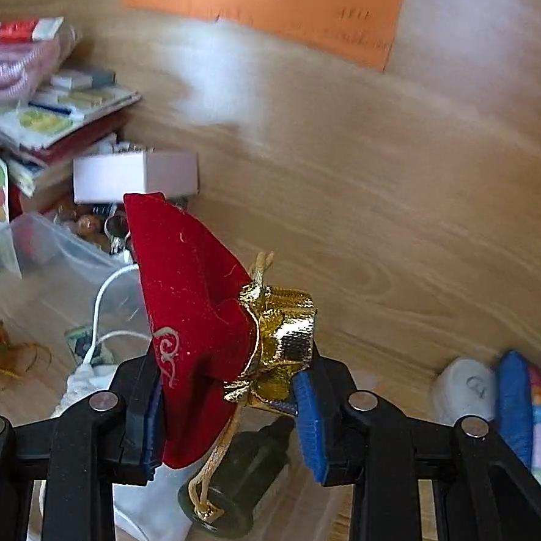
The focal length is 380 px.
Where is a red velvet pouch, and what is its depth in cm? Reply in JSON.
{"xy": [192, 279], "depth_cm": 9.3}
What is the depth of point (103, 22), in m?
0.27
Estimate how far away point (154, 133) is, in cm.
30.7
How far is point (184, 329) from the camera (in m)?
0.09
